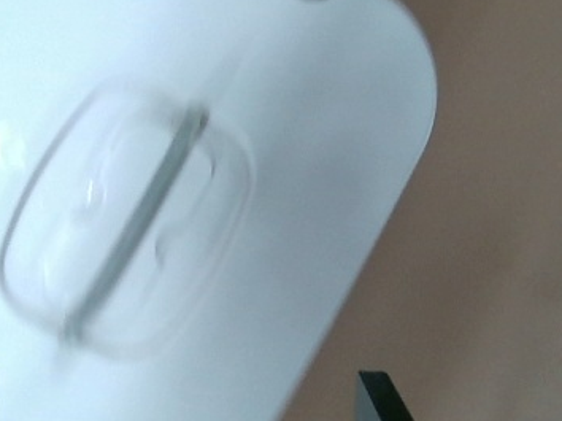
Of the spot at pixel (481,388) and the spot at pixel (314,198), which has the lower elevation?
The spot at pixel (481,388)

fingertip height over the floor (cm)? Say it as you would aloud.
Twenty-nine centimetres

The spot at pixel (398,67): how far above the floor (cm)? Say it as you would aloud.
Fifteen centimetres

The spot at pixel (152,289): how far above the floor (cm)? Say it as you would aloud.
Fifteen centimetres

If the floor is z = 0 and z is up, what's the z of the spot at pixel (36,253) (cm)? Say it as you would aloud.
Fifteen centimetres

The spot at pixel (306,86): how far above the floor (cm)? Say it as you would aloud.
Fifteen centimetres

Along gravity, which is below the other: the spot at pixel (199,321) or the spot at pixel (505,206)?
The spot at pixel (505,206)

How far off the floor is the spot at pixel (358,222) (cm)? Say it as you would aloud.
Fifteen centimetres

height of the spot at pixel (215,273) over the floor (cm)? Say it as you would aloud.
Fifteen centimetres

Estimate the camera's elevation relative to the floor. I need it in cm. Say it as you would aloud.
Forty-four centimetres

